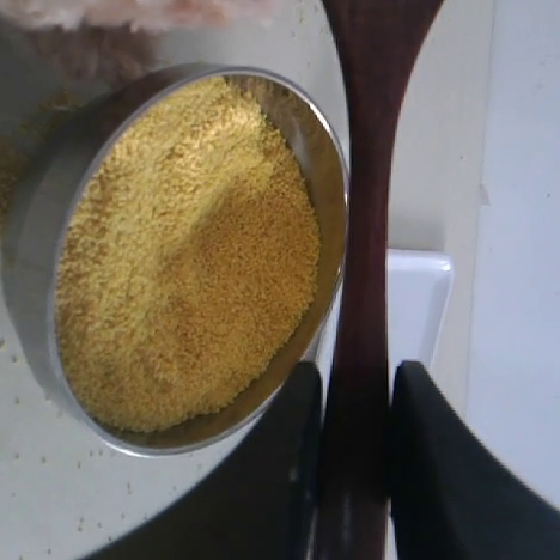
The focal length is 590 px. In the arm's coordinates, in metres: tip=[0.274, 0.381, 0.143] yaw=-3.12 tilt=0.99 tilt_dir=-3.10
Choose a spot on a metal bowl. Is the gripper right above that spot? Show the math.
Metal bowl: pixel (47, 195)
Where the gripper would land: (54, 285)
Offset right in the image ~ -0.001 m
Offset up in the image ~ 0.028 m
Image right, in the arm's axes = (cos(yaw), sin(yaw)) = (cos(-3.12), sin(-3.12)) = (-1.000, -0.022)
Image up, in the arm's axes = (-sin(yaw), cos(yaw)) = (0.022, -1.000)
Move = offset right * image right + offset up * image up = -0.001 * (-1.000, -0.022) + 0.028 * (0.022, -1.000) = (0.002, -0.028) m
Goal = tip + move = (0.274, 0.381) + (0.002, -0.028) = (0.276, 0.353) m
Length of the move = sqrt(0.002**2 + (-0.028)**2) = 0.028 m
Lined up (within 0.02 m)? 0.028 >= 0.02, so no
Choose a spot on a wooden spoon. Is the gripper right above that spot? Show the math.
Wooden spoon: pixel (379, 22)
Where the gripper would land: (54, 285)
Offset right in the image ~ 0.011 m
Offset up in the image ~ 0.073 m
Image right, in the arm's axes = (cos(yaw), sin(yaw)) = (cos(-3.12), sin(-3.12)) = (-1.000, -0.022)
Image up, in the arm's axes = (-sin(yaw), cos(yaw)) = (0.022, -1.000)
Move = offset right * image right + offset up * image up = 0.011 * (-1.000, -0.022) + 0.073 * (0.022, -1.000) = (-0.009, -0.073) m
Goal = tip + move = (0.274, 0.381) + (-0.009, -0.073) = (0.265, 0.308) m
Length of the move = sqrt((-0.009)**2 + (-0.073)**2) = 0.074 m
Lined up (within 0.02 m)? 0.074 >= 0.02, so no
